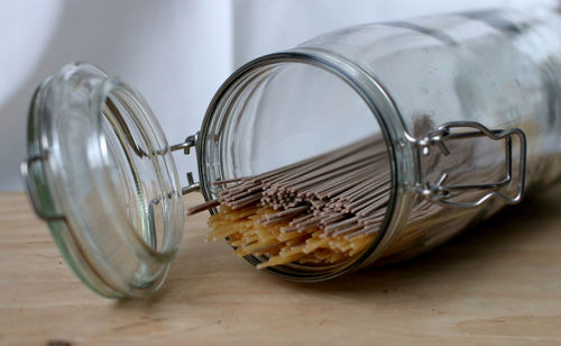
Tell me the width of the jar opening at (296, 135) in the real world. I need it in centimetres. 9.1 cm
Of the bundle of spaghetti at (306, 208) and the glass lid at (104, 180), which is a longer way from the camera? the bundle of spaghetti
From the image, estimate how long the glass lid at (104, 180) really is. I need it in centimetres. 9.1 cm
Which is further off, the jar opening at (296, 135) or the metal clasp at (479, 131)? the jar opening
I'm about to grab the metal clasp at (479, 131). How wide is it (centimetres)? 4.2 cm
